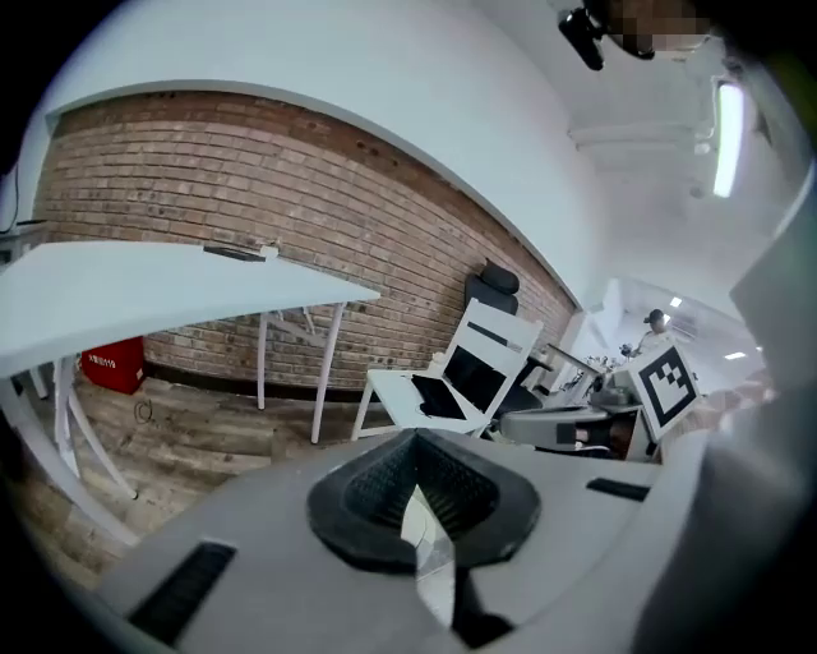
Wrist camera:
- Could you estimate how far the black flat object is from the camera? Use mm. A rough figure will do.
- 674 millimeters.
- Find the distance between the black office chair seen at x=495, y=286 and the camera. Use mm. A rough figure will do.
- 1189 millimeters.
